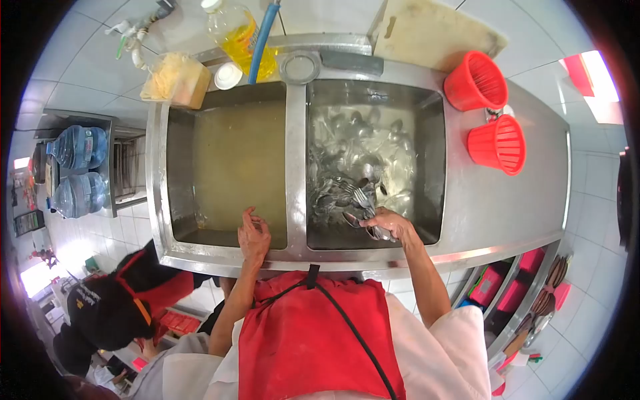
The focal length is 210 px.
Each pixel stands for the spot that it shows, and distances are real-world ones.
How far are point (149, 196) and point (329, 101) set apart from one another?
27.37 inches

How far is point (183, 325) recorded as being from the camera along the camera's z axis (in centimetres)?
115.6

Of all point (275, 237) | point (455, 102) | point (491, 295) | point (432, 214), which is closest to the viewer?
point (455, 102)

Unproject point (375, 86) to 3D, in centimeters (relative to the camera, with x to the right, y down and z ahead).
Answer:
(19.5, -39.8, 62.4)

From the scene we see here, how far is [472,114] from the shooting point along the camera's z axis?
1.551 ft

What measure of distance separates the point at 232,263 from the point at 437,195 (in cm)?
64.5

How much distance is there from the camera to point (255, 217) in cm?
55.4

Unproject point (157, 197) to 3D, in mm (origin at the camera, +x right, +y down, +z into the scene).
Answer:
(-521, -7, 504)

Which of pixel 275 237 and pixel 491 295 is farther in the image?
pixel 491 295

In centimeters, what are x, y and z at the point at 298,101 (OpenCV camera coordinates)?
(-5.7, -25.0, 47.4)

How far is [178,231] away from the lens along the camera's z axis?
55.8cm

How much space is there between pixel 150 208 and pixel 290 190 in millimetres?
485

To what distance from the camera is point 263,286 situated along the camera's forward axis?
49.7 centimetres

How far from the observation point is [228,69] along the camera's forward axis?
1.417 ft

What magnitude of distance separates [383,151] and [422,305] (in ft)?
1.708

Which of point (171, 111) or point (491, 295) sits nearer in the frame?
point (171, 111)

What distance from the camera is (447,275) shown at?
146.0 centimetres

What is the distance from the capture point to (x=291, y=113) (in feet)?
1.576

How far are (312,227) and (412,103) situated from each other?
1.863 ft

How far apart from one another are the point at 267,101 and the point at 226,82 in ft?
0.617

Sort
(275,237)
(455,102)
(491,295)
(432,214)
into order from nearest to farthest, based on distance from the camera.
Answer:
(455,102), (432,214), (275,237), (491,295)

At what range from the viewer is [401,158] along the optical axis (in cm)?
68.4
